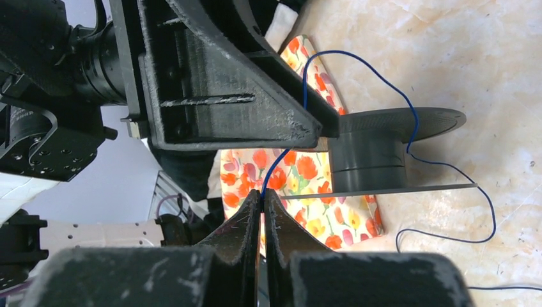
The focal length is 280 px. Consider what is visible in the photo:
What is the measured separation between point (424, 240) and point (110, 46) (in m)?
0.394

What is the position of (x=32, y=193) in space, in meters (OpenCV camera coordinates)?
(-0.212, 0.034, 0.243)

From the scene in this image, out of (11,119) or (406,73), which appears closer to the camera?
(11,119)

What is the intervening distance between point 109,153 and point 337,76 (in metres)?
0.626

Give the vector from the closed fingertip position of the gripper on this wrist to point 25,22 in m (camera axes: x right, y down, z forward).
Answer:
(-0.131, -0.093, 0.002)

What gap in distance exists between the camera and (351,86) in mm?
441

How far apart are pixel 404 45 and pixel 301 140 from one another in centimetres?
35.1

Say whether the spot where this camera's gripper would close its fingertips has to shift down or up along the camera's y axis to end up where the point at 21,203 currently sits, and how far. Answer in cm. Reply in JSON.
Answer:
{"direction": "down", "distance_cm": 2.4}

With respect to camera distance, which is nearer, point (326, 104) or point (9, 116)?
point (326, 104)

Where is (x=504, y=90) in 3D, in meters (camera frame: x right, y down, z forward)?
(0.266, -0.074, 0.311)

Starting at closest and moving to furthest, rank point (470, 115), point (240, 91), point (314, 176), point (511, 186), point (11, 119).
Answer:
point (240, 91) < point (11, 119) < point (511, 186) < point (470, 115) < point (314, 176)

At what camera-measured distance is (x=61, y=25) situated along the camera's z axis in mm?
164

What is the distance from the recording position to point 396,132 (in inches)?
11.00

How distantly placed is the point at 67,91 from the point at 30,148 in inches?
2.35

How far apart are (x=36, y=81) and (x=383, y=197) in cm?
39.5

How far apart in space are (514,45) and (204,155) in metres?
0.496

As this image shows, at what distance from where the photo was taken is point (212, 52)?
0.436 ft

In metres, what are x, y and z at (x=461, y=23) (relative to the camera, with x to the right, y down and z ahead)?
(0.240, -0.165, 0.343)

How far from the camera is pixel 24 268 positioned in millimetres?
349

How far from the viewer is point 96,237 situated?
0.436m

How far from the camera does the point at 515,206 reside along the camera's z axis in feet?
0.981

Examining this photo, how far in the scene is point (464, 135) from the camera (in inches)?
13.17

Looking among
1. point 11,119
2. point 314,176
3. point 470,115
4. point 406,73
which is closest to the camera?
point 11,119

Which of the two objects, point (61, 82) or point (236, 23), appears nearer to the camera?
point (236, 23)

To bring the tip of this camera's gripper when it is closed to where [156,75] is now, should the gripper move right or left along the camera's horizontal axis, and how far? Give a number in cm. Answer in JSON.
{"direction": "left", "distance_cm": 5.2}

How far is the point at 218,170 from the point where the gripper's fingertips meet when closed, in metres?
0.460

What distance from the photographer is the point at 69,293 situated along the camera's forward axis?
0.097 ft
